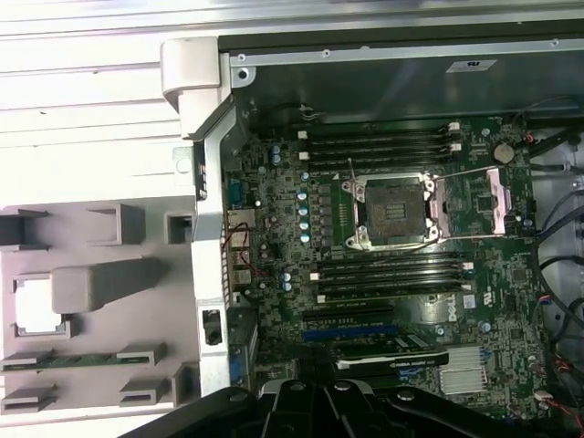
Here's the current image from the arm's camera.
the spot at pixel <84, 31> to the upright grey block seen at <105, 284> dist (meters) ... 0.294
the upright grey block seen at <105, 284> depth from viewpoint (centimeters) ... 24.7
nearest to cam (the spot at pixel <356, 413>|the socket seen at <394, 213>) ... spot at pixel <356, 413>
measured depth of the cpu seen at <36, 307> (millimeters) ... 346
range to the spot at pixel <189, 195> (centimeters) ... 36.9
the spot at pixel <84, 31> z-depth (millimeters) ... 379
